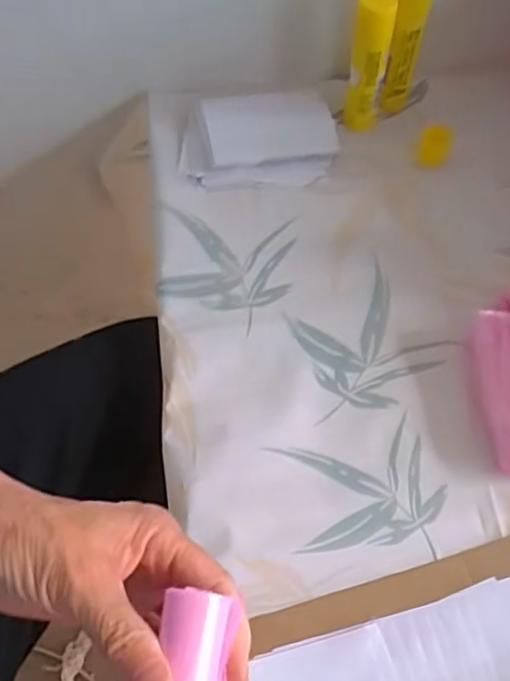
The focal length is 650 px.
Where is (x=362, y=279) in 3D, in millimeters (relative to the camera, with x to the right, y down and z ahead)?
(84, -47, 515)

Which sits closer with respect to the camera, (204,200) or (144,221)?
(204,200)

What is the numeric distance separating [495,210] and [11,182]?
471 millimetres

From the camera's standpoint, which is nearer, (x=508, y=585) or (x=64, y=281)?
(x=508, y=585)

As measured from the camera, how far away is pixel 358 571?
0.40 m

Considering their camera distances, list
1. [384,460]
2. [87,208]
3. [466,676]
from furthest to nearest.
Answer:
1. [87,208]
2. [384,460]
3. [466,676]

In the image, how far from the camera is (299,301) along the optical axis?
0.51 metres

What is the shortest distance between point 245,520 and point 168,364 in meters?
0.13

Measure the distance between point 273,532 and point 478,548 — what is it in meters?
0.13

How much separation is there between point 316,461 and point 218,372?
98 mm

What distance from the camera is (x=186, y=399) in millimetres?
467

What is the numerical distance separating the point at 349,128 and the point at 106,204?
0.27 metres

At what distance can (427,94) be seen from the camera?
2.024 feet

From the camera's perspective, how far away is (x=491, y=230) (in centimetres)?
54.1

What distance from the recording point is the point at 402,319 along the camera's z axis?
501 millimetres

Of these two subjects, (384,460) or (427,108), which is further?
(427,108)

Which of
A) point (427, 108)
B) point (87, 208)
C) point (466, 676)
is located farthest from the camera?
point (87, 208)

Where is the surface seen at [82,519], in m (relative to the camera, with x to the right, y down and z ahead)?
(-0.072, 0.075, 0.270)

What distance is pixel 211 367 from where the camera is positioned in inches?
18.94

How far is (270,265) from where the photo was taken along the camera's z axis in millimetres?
527

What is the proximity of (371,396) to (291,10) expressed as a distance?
13.42 inches

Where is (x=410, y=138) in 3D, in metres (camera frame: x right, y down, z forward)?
(0.135, -0.173, 0.583)

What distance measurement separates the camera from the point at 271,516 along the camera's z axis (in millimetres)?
415
